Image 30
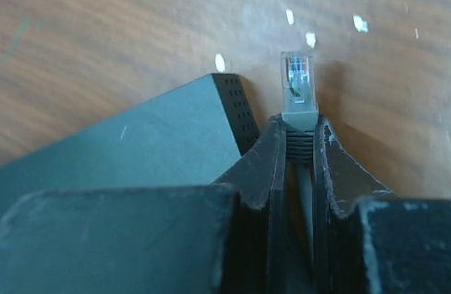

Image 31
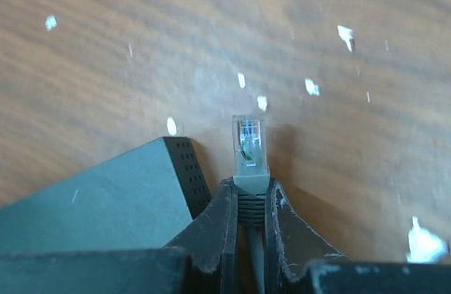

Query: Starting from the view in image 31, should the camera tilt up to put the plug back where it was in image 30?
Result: No.
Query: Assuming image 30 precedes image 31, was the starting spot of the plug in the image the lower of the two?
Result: No.
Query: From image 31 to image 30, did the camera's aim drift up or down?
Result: Down.
